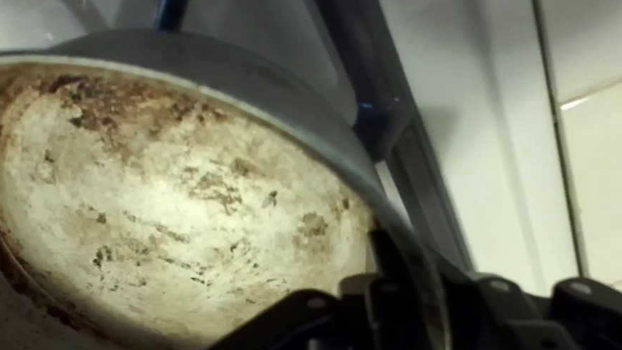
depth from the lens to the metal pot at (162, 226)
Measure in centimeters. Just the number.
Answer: 18
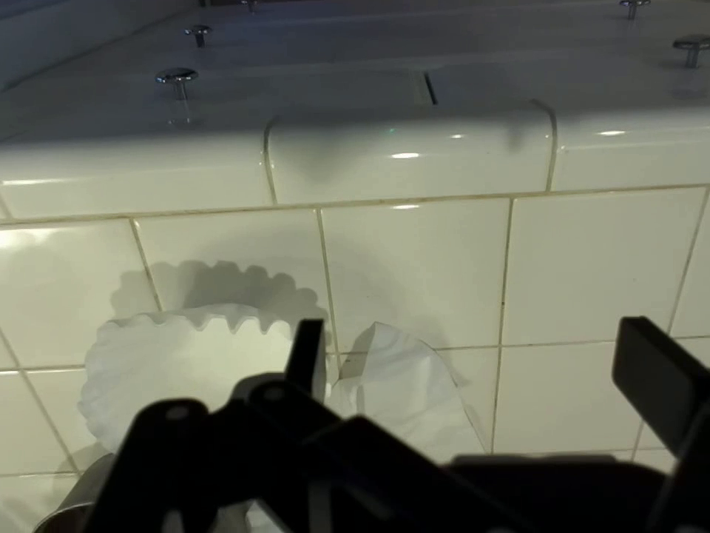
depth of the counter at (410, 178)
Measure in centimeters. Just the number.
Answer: 30
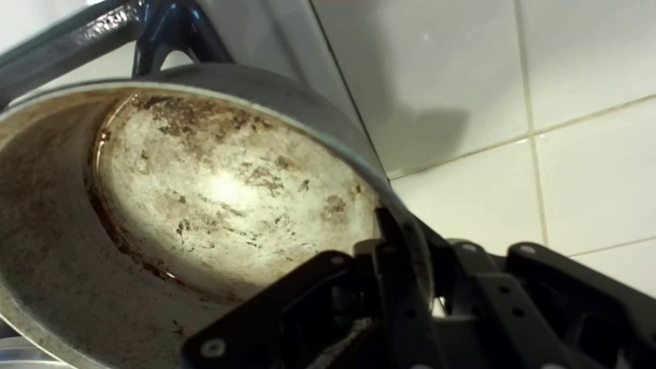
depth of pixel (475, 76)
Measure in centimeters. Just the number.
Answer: 18
